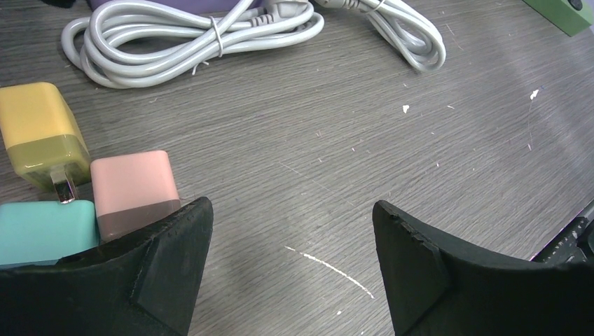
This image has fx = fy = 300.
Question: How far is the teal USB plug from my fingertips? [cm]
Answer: About 11.5cm.

